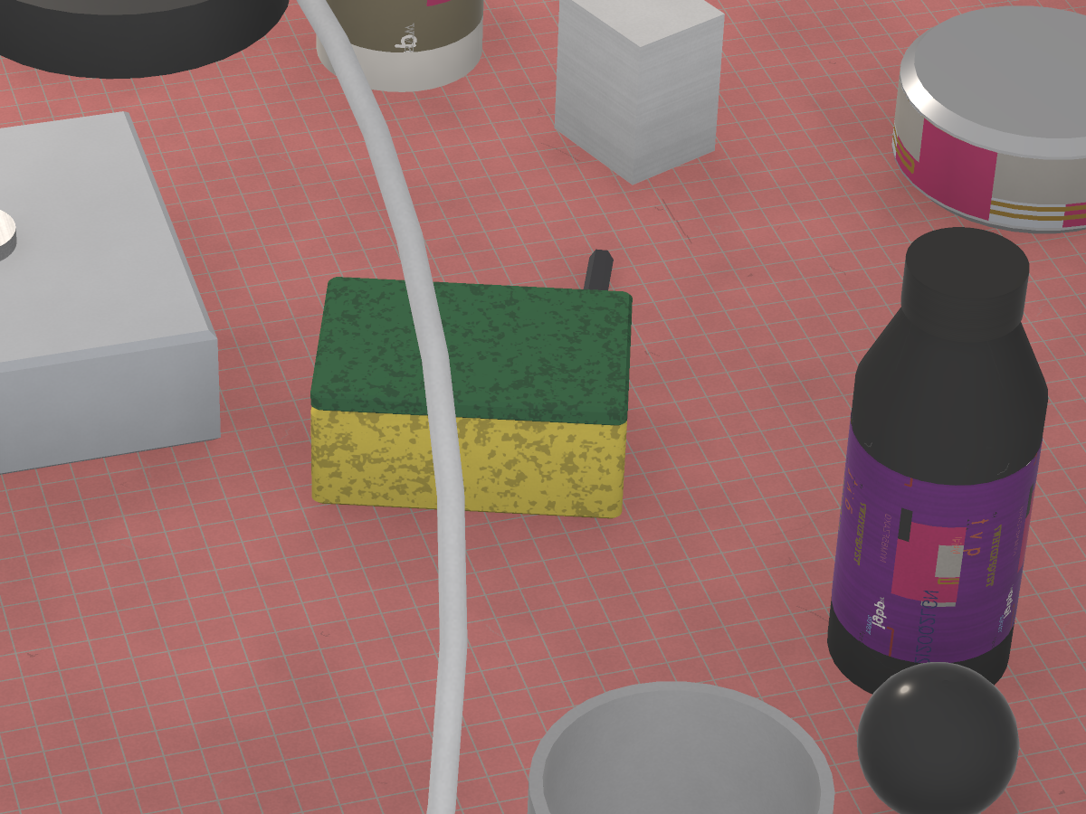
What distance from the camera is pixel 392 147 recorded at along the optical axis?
25.96 inches

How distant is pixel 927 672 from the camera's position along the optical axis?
855 mm

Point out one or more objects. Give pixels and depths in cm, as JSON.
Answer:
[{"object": "ball", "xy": [938, 741], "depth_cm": 84.4}, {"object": "block", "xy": [639, 81], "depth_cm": 106.6}]

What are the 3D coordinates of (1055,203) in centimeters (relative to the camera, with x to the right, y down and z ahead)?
(15.6, -6.2, 106.3)

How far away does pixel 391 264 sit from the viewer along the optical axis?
3.449ft

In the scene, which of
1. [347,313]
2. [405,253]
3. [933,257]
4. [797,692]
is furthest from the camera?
[347,313]

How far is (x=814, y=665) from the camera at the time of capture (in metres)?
0.914

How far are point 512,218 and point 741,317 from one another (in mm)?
84

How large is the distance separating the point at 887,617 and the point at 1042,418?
0.220 ft

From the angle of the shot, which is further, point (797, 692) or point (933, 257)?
point (797, 692)

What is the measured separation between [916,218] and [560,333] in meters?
0.167

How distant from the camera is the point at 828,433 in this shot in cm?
99.3

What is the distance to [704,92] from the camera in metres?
1.088

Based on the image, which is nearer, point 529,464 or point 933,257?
point 933,257

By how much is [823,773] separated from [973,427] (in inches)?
4.84

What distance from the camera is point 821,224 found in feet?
3.527

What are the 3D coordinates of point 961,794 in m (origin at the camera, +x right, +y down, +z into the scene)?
(0.101, 0.094, 0.847)

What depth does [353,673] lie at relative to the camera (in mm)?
906
